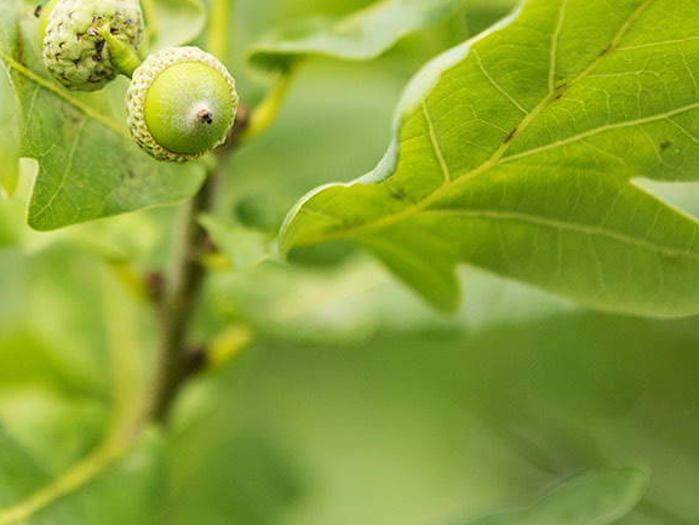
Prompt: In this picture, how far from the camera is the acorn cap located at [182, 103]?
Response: about 19.9 cm

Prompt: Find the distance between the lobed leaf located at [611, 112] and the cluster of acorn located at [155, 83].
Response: about 5.2 cm

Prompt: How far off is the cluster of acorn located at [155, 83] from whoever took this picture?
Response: about 20.2 cm

